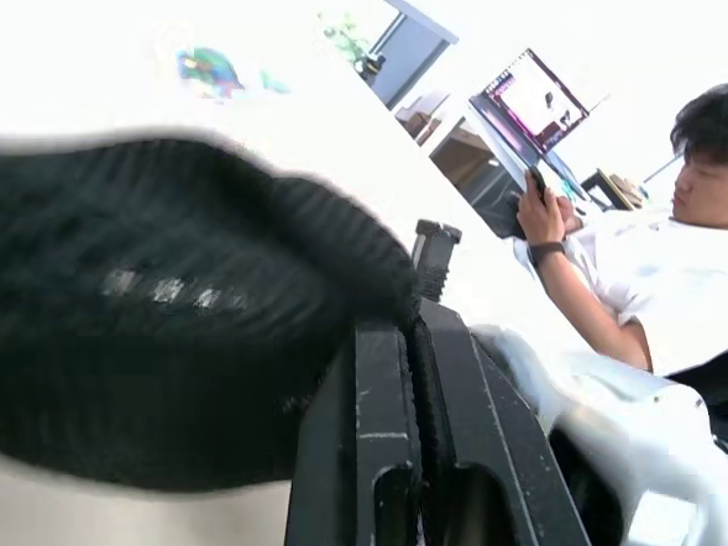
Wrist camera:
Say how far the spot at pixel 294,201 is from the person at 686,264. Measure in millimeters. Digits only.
960
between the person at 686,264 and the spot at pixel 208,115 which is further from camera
person at 686,264
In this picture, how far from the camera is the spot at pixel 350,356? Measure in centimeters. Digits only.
7.6
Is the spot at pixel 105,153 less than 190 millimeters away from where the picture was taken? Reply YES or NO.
YES
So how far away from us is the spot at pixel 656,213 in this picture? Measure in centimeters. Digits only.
96.9
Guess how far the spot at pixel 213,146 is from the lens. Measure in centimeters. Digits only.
9.8
